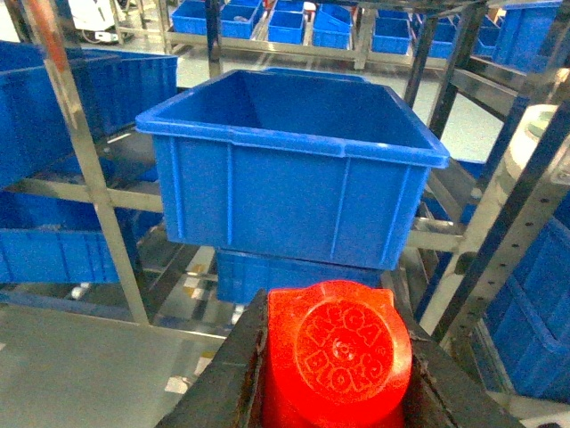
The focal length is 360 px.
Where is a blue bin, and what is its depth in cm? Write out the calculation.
Pixel: (285, 191)
Endpoints: (154, 145), (426, 182)
Span in pixels = sqrt((426 - 154)^2 + (182 - 145)^2) = 275 px
True span: about 32.4 cm
Depth = focal length * true span / span in pixels = 360 * 32.4 / 275 = 42.4 cm
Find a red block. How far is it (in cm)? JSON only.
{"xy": [343, 352], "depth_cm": 7.1}
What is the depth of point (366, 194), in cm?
42.2
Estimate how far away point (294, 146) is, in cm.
39.0
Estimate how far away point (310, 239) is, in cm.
46.6
